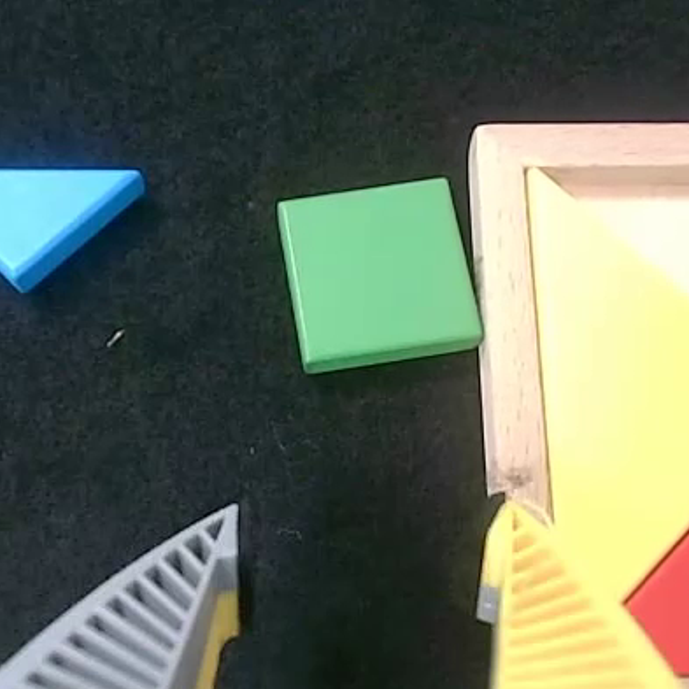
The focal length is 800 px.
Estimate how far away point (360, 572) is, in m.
0.150
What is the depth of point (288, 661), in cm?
14.6
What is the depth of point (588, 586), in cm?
10.4
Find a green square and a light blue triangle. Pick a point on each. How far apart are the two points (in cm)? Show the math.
Green square: at (379, 272), depth ≈ 15.5 cm
Light blue triangle: at (30, 213), depth ≈ 15.9 cm
Gap across the image ≈ 7.0 cm
Depth gap = 15.9 − 15.5 = 0.4 cm
Total distance = √(gap across the image² + depth gap²) = √(7.0² + 0.4²) = 7.0 cm
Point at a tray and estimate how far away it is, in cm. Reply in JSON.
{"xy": [502, 314], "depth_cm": 15.7}
